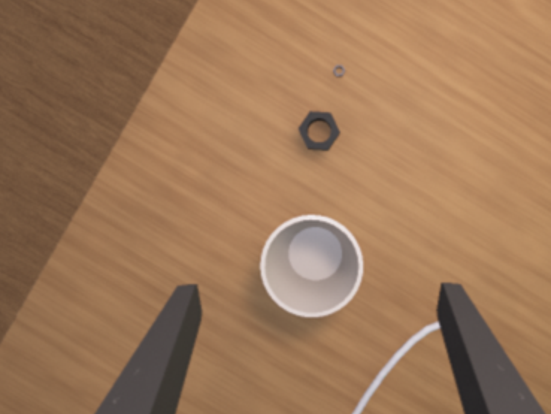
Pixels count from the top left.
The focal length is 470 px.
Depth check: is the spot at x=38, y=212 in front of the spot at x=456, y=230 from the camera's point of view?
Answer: no
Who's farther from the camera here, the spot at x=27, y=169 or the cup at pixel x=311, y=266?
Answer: The more distant is the spot at x=27, y=169.
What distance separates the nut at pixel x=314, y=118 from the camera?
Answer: About 41.3 cm from the camera.
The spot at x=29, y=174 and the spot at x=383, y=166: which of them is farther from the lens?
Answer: The spot at x=29, y=174.
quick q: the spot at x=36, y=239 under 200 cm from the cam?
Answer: yes
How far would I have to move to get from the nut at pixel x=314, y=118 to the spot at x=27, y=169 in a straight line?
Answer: My estimate is 106.3 cm.
